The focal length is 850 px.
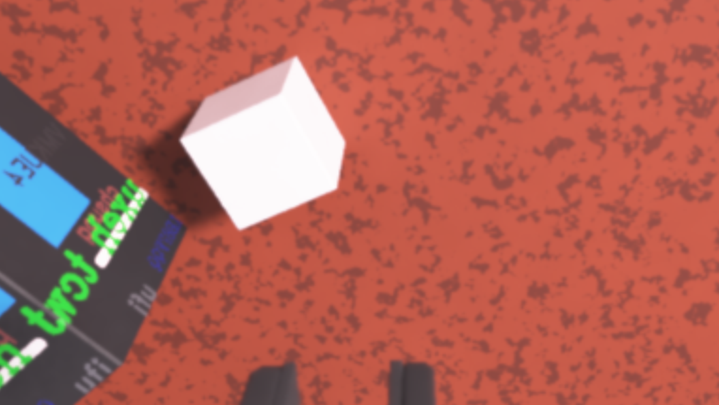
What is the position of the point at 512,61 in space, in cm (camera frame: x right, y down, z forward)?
(5.2, -4.8, 28.1)

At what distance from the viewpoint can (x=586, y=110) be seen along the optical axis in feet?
0.95

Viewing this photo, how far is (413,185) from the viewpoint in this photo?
1.006ft

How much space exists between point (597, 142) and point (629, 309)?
0.07 metres

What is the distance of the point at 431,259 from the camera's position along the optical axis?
32.1 cm

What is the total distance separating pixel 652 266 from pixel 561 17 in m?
0.11

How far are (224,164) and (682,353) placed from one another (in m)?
0.20

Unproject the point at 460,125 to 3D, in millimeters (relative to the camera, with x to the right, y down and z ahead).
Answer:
(35, -27, 294)

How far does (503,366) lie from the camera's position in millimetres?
344

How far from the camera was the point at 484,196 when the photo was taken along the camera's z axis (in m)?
0.31

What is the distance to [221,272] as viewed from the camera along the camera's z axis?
12.97 inches

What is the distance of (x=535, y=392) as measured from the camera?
350 mm

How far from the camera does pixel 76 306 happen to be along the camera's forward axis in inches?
9.99

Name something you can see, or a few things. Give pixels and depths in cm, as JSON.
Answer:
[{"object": "cube", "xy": [266, 144], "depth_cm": 26.3}]
